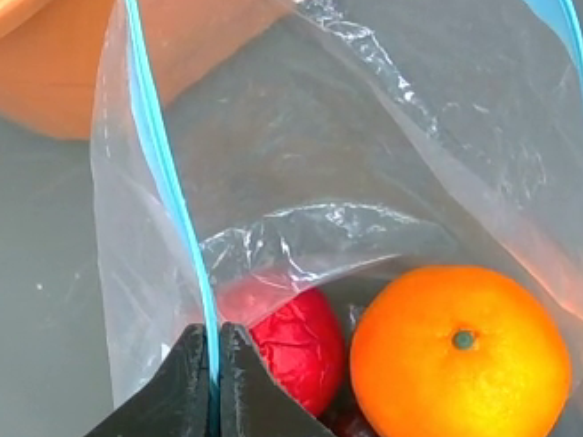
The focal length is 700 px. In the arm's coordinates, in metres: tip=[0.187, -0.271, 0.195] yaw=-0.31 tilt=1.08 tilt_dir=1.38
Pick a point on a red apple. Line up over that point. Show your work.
Red apple: pixel (295, 345)
Spot straight below the gripper: (306, 365)
Offset right in the image: about 0.003 m
Offset up in the image: about 0.006 m
Image right, in the arm's axes = (cos(yaw), sin(yaw)) = (cos(-0.31), sin(-0.31)) = (0.952, -0.305)
Image up, in the arm's axes = (-sin(yaw), cos(yaw)) = (0.305, 0.952)
Move = offset right * image right + offset up * image up = 0.003 * (0.952, -0.305) + 0.006 * (0.305, 0.952) = (0.005, 0.005) m
New position = tip + move = (0.187, -0.271) + (0.005, 0.005) = (0.192, -0.266) m
Distance to move = sqrt(0.005^2 + 0.005^2) = 0.007 m
Lined up before the move (within 0.02 m)? 0.007 < 0.02, so yes
